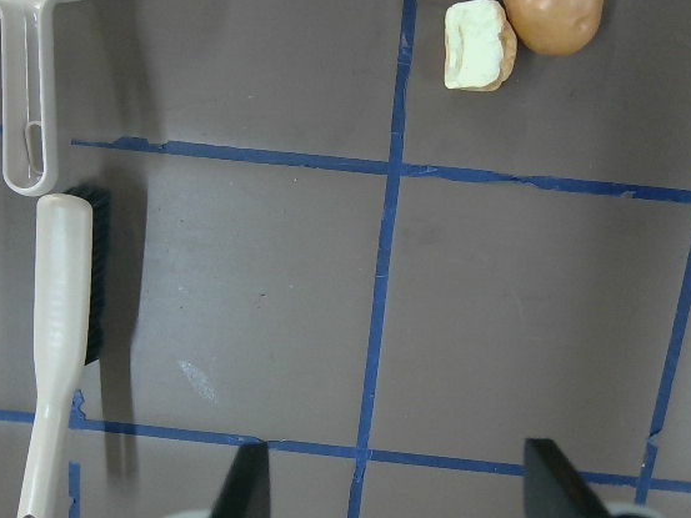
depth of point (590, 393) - 47 cm
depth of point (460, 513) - 49 cm
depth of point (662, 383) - 46 cm
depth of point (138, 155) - 45 cm
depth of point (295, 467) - 49 cm
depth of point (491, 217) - 44 cm
